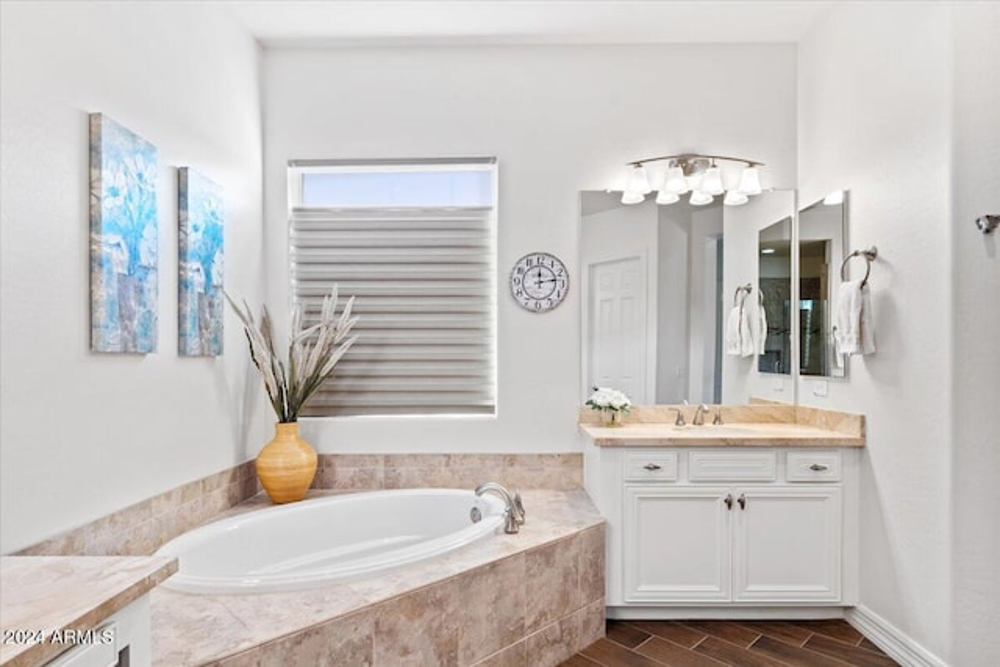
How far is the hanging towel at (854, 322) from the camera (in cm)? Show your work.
Edges: (849, 281), (855, 355)
Actual size ≈ 32.0 cm
Apparent size = √((855 - 849)² + (355 - 281)²) = 74 px
Focal length ≈ 580 px
Distance = focal length · actual size / apparent size = 580 · 32.0 / 74 = 250.8 cm
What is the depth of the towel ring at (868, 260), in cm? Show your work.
Edges: (860, 249), (861, 286)
Actual size ≈ 15.9 cm
Apparent size = √((861 - 860)² + (286 - 249)²) = 37 px
Distance = focal length · actual size / apparent size = 580 · 15.9 / 37 = 249.2 cm
